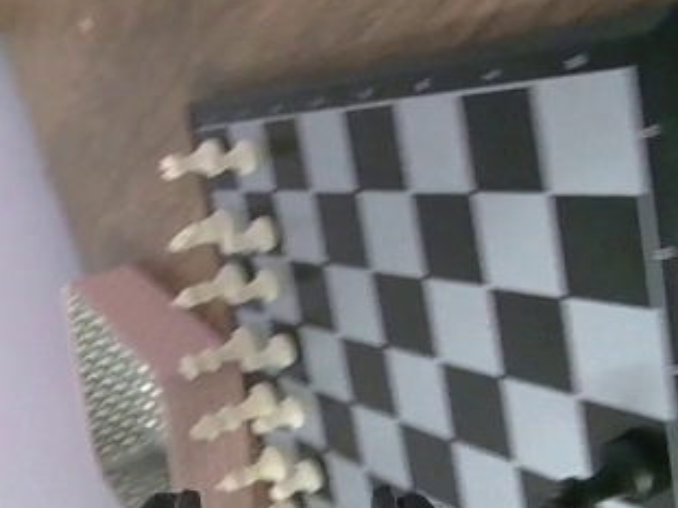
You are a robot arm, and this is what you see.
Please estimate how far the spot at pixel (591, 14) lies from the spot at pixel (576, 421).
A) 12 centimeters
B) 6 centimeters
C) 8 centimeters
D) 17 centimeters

A)

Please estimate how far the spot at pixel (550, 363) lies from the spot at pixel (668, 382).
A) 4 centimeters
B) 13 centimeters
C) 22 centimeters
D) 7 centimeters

A)

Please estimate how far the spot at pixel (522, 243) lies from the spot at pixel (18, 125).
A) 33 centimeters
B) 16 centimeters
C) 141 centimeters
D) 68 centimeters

D)

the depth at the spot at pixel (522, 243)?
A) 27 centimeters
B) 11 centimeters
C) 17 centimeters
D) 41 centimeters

A)

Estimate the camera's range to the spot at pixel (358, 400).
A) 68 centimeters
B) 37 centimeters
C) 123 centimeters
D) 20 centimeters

B)

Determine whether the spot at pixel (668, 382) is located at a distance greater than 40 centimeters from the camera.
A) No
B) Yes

A)

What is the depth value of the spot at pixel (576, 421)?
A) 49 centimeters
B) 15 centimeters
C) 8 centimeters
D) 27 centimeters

D)

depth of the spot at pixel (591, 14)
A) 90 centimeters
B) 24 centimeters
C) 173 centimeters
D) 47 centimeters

B)

